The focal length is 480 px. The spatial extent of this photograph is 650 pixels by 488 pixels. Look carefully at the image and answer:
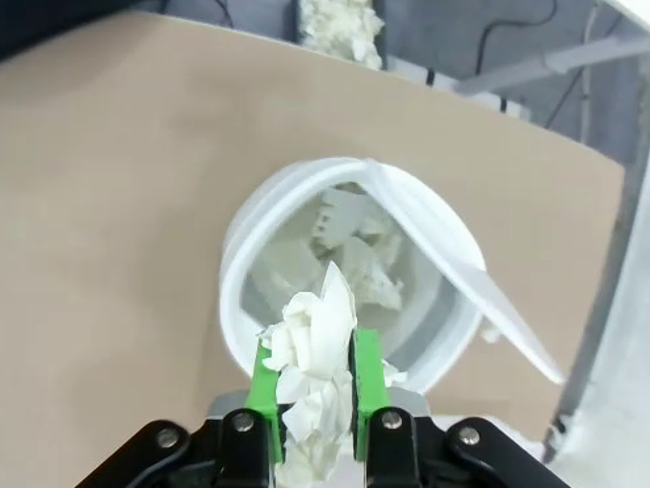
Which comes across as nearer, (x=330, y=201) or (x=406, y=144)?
(x=330, y=201)

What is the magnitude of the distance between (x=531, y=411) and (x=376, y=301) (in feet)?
0.833

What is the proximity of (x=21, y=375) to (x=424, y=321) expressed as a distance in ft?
1.074

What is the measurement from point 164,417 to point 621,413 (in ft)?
4.788

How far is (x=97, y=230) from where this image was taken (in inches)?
13.04

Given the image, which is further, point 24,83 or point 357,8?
point 357,8

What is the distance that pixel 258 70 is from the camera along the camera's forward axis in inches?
13.22

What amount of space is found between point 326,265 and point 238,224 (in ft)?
0.217

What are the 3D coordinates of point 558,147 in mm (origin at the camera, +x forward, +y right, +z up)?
(400, 215, 90)

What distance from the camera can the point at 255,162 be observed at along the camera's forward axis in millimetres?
347

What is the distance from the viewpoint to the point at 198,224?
0.346 m

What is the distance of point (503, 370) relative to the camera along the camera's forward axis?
42.8 centimetres

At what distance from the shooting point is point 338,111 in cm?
35.3

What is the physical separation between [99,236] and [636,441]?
1533 millimetres

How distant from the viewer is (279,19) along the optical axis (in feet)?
3.773

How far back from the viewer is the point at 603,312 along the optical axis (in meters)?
1.454

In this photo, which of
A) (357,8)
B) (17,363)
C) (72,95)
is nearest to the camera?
(72,95)

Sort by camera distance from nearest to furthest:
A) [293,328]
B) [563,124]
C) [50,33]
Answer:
1. [293,328]
2. [50,33]
3. [563,124]

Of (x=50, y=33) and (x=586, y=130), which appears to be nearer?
(x=50, y=33)

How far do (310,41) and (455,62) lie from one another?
44.2cm

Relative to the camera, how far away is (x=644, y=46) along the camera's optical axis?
60.6 cm

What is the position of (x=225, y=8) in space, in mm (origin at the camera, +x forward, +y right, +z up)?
(1117, -266, 603)

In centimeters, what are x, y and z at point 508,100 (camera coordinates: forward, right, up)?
(131.5, 54.3, 43.2)
